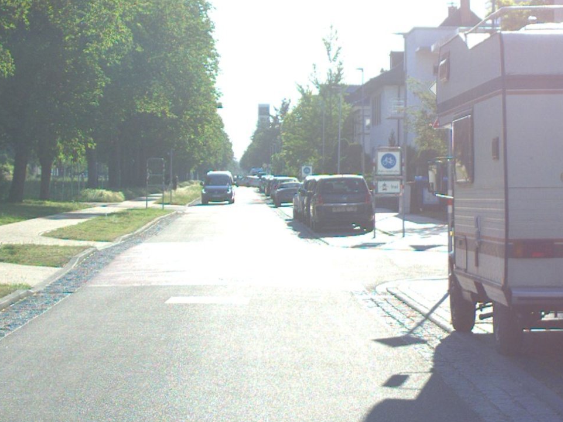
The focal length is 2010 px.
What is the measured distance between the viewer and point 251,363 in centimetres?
1604

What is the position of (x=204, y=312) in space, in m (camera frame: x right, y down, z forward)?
(-0.86, 1.13, 22.42)

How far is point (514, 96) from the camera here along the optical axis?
1541 centimetres

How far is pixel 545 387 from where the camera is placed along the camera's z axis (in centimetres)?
1462

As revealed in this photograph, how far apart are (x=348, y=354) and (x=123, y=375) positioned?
8.82ft

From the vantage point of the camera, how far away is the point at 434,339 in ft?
63.1

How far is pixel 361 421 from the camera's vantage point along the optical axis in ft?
41.0

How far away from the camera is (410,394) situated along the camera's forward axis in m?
14.2

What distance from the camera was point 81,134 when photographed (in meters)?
79.9

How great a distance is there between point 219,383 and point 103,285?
537 inches

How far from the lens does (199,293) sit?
26.0 m

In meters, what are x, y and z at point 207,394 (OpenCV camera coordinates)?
(-0.51, 1.25, 13.74)

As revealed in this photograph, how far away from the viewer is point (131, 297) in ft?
82.3

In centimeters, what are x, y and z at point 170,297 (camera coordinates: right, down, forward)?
(-138, 108, 2510)
